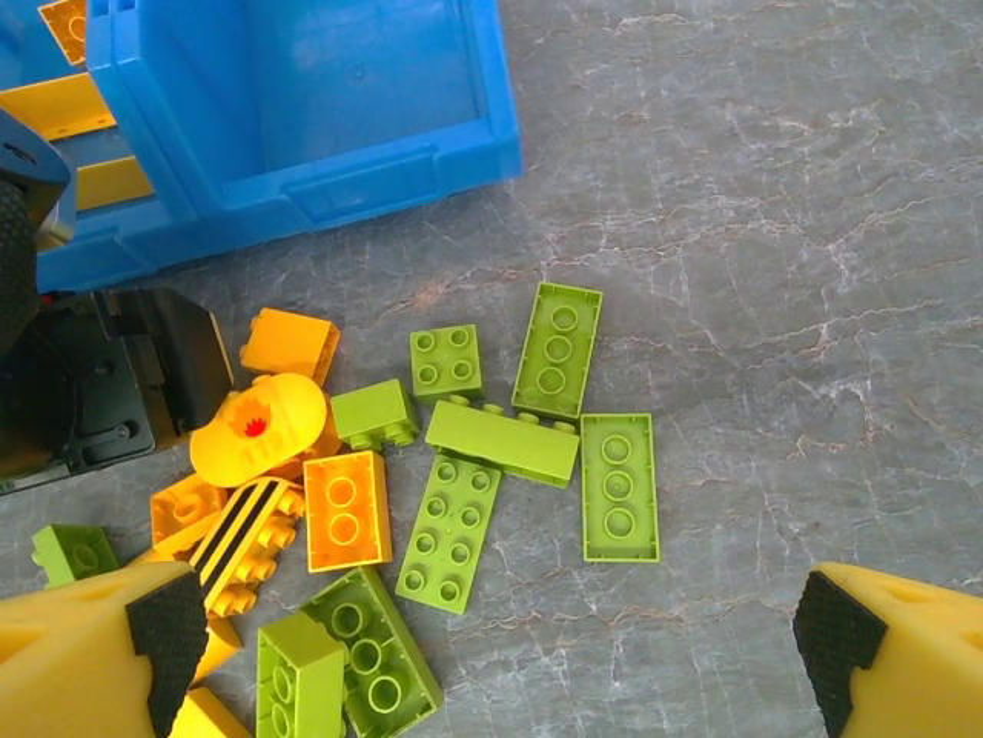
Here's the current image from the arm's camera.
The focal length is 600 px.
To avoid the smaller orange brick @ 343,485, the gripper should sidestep right.
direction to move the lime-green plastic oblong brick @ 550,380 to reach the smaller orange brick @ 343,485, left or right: left
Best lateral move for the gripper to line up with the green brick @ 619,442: right.
